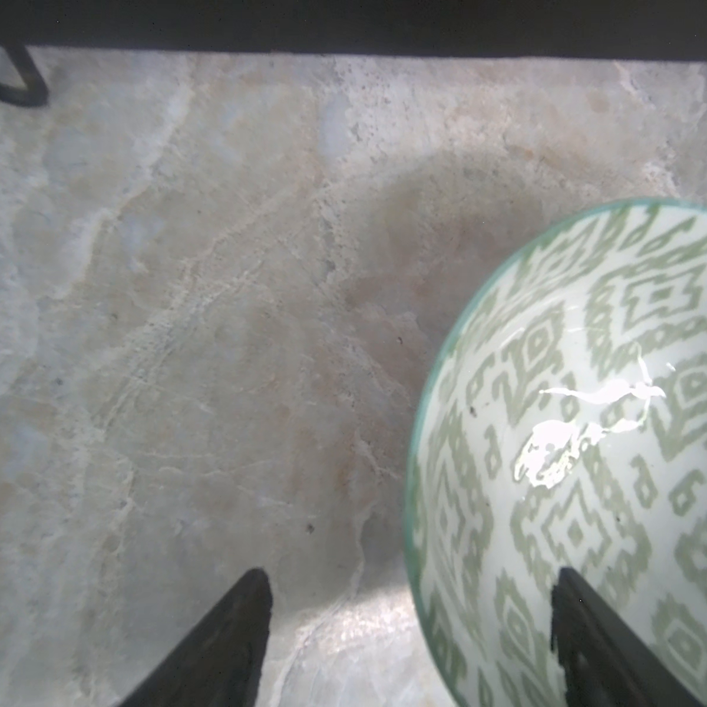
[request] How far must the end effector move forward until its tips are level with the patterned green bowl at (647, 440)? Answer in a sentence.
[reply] Only counting the approach direction, the patterned green bowl at (647, 440) is forward of the fingertip plane by 4.3 centimetres.
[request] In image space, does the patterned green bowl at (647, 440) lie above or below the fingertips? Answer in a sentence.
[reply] In the photo, the patterned green bowl at (647, 440) is above the fingertips.
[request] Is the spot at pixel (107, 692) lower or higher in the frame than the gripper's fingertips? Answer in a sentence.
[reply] In the frame, the spot at pixel (107, 692) appears lower than the gripper's fingertips.
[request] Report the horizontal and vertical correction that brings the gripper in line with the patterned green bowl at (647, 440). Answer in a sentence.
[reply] The gripper is lined up with the patterned green bowl at (647, 440) once it moves 7.7 centimetres right and 0.7 centimetres up.
